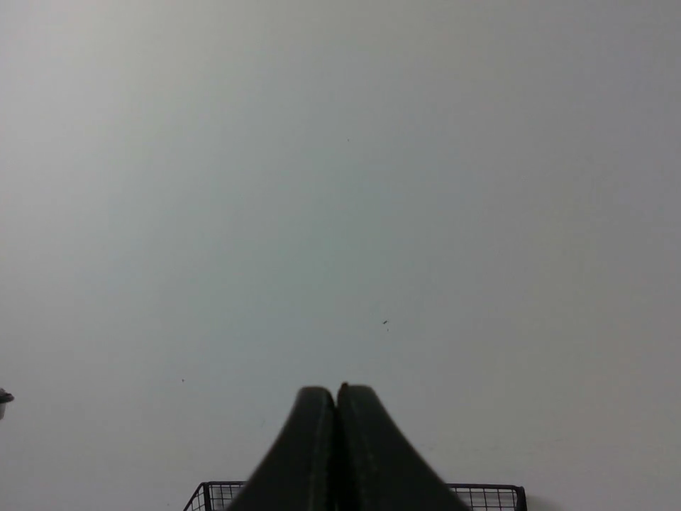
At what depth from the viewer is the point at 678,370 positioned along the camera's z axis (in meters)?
0.557

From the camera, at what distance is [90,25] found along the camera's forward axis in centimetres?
80.3

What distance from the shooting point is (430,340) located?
2.102ft

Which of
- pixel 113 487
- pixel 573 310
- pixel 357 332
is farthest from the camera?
pixel 113 487

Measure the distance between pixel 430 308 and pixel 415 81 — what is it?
224 mm

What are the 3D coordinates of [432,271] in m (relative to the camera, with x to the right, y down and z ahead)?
(0.091, 0.016, 0.639)

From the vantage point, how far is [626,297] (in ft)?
1.876

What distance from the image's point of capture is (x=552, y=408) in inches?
23.43

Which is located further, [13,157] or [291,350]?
[13,157]

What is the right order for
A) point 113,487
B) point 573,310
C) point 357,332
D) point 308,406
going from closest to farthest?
point 308,406
point 573,310
point 357,332
point 113,487

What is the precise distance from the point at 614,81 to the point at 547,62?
0.060 metres

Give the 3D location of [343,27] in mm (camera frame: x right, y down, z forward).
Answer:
(3, -236, 673)

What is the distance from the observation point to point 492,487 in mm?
611

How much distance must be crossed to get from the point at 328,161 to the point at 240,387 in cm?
27.7

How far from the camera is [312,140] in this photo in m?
0.688

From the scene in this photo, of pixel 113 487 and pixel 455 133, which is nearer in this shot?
pixel 455 133

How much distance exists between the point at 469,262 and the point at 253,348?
0.263 m

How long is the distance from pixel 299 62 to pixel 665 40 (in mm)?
345

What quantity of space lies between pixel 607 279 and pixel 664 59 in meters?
0.191

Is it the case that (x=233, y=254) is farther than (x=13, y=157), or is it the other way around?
(x=13, y=157)

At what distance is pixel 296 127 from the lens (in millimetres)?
695

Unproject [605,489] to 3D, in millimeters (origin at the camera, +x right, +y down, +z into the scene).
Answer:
(234, 207, 578)

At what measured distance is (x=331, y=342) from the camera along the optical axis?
685mm
